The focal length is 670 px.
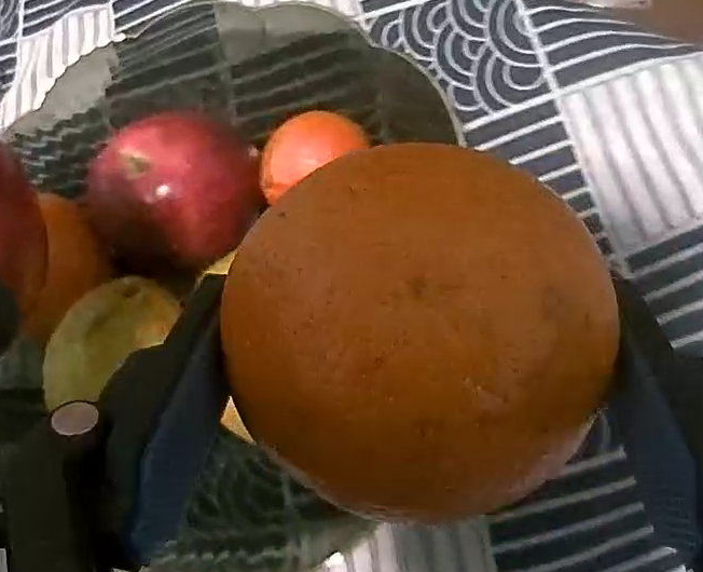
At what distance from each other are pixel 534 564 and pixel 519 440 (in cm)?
13.8

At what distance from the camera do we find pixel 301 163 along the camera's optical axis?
247 millimetres

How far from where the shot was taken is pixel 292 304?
3.79 inches

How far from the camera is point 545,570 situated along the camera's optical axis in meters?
0.20

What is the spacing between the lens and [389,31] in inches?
11.33

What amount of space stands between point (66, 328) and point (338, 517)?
0.12 metres

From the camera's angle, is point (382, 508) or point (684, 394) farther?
point (382, 508)

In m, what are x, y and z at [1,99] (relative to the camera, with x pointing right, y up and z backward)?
(-0.210, 0.097, -0.346)

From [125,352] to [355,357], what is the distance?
147 mm

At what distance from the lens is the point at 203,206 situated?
0.25 m

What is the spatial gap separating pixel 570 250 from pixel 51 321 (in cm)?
21.4

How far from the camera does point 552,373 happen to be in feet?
0.30

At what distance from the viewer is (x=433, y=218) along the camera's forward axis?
0.312ft

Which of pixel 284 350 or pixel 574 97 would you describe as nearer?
pixel 284 350

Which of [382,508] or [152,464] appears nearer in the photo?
[152,464]

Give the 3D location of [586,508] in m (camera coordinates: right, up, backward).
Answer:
(0.075, -0.079, -0.207)

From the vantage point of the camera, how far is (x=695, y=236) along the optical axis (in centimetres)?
22.3

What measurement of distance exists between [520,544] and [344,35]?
212 mm

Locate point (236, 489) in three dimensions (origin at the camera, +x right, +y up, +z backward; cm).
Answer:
(-4.6, -8.3, -25.9)

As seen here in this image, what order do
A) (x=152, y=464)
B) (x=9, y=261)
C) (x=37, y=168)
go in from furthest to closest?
(x=37, y=168), (x=9, y=261), (x=152, y=464)

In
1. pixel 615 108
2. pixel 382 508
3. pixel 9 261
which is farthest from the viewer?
pixel 615 108

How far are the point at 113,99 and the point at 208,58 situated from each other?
5.8cm

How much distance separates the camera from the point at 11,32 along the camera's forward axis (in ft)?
1.19
